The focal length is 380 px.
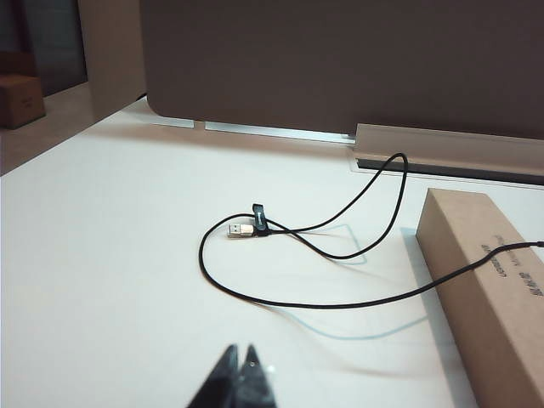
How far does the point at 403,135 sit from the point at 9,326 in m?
0.66

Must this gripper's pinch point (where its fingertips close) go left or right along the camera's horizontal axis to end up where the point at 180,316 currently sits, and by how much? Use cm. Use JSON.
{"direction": "left", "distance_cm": 7.5}

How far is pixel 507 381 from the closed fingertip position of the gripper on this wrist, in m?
0.22

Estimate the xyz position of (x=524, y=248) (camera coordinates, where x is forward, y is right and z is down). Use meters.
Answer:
(0.343, 0.216, 0.039)

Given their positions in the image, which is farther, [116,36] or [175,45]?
[116,36]

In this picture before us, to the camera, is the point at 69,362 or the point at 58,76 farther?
the point at 58,76

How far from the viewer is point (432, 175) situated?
67.2 centimetres

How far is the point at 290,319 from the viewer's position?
1.104ft

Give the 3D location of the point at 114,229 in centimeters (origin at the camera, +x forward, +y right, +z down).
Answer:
(44.5, -18.9, 2.8)

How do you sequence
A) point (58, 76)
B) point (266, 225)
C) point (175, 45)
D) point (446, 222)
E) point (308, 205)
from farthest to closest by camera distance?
point (58, 76) → point (175, 45) → point (308, 205) → point (266, 225) → point (446, 222)

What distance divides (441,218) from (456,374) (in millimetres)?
156

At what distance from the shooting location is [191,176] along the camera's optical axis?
591 mm

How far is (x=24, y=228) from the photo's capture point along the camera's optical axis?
434 mm

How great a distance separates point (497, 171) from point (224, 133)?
1.729ft

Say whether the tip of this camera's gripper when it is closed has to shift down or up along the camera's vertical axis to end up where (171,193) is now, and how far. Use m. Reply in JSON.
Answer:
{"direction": "up", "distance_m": 0.054}

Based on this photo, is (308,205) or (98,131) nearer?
(308,205)

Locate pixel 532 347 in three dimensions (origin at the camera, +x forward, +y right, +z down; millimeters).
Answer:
(238, 156, 88)

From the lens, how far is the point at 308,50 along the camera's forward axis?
700mm

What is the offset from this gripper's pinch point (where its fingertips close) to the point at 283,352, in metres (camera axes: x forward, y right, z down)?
(0.209, 0.013, 0.078)

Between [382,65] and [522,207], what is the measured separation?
1.101 ft

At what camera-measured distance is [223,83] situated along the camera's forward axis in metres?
0.74

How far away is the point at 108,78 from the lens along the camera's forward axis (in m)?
2.12

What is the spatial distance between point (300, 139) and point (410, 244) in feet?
1.29

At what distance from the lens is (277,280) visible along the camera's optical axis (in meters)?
0.38

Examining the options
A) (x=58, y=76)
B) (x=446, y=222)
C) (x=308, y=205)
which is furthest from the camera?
(x=58, y=76)

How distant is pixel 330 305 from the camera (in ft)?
1.15

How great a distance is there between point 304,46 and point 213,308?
1.737ft
